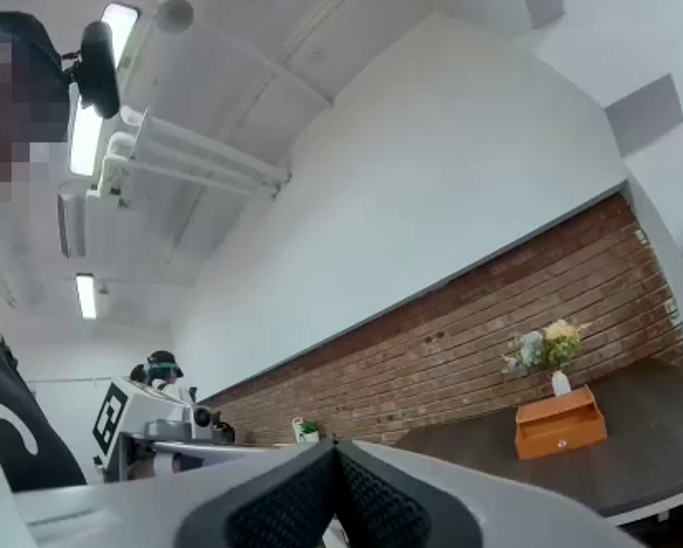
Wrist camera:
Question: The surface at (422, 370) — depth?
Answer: around 1.22 m

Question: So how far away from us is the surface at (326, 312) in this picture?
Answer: around 1.55 m

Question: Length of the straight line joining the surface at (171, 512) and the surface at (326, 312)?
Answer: around 1.53 m

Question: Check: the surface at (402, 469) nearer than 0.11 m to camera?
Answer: yes

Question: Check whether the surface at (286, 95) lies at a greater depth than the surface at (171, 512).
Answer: yes

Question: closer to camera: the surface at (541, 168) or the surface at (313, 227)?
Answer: the surface at (541, 168)

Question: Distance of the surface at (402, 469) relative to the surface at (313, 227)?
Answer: around 1.74 m

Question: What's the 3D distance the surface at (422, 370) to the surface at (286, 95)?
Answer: around 2.11 m

